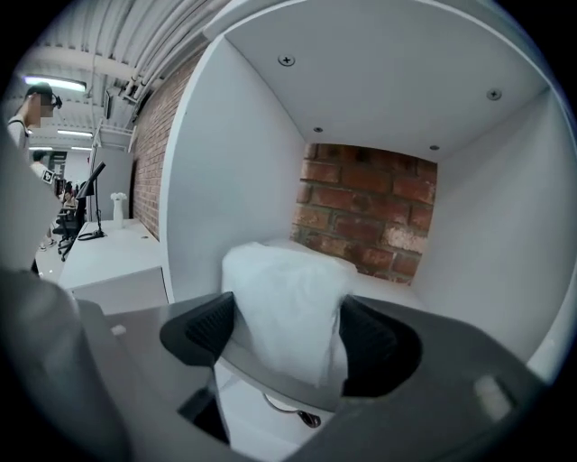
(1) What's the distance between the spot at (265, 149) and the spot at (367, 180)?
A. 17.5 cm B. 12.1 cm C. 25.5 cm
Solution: C
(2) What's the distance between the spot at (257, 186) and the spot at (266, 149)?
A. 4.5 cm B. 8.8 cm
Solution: A
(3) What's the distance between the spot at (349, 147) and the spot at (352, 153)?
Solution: 1.8 cm
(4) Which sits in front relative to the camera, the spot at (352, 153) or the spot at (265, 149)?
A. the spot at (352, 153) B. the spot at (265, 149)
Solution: B
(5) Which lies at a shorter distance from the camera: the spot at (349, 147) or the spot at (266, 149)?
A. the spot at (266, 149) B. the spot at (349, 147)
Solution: A
